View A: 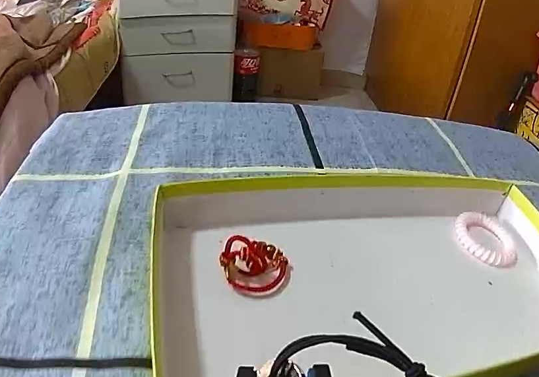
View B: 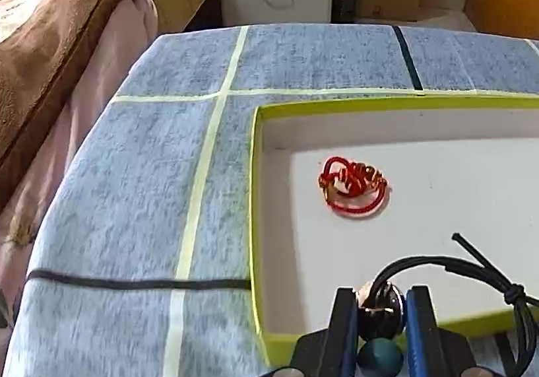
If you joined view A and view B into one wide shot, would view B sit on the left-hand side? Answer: Yes
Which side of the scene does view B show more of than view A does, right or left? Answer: Left
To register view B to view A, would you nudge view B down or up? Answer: Down
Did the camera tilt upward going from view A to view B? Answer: No
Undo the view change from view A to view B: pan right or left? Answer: Right
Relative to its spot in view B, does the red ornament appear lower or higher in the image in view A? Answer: Lower
